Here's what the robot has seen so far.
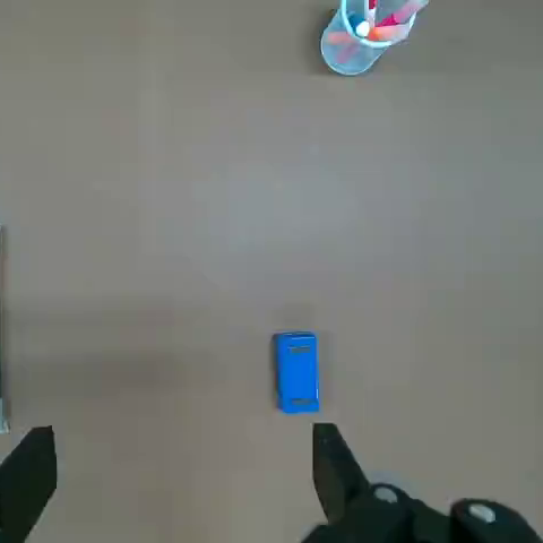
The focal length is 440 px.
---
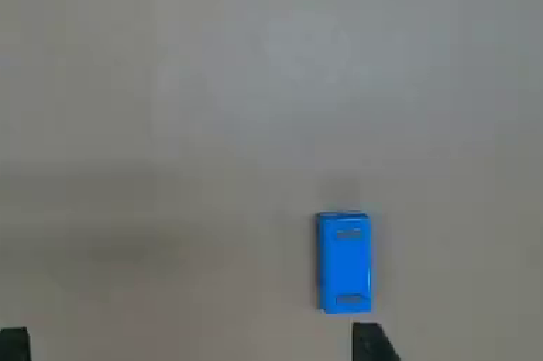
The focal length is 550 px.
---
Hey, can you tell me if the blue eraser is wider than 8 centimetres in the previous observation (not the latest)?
No.
